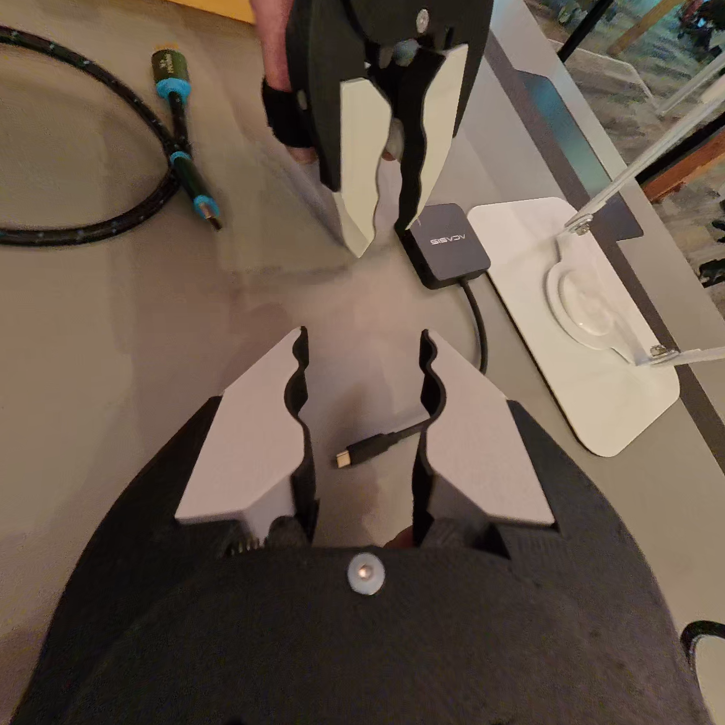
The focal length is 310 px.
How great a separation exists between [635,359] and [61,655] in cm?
36.4

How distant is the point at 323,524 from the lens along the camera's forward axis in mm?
150

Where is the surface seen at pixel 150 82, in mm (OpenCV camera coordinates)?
(-132, -175, 192)

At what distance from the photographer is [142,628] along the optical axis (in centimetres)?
4.4

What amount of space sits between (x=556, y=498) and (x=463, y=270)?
188 mm

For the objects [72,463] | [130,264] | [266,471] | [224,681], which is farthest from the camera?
[130,264]

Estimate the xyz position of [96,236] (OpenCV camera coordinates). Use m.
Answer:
(-0.128, -0.061, 0.149)

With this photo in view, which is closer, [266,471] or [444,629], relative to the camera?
[444,629]

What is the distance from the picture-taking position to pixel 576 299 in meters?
0.263

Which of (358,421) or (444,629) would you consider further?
(358,421)

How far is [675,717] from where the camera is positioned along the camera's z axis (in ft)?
0.130

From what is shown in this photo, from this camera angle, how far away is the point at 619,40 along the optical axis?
275.0cm

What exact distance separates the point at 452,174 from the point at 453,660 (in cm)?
31.9

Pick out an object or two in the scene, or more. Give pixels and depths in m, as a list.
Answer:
- switch [448,245]: 0.227 m

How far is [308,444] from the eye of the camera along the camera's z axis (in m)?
0.077

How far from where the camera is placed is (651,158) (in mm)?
214

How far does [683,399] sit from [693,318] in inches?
5.00

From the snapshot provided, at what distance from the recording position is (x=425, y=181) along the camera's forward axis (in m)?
0.181
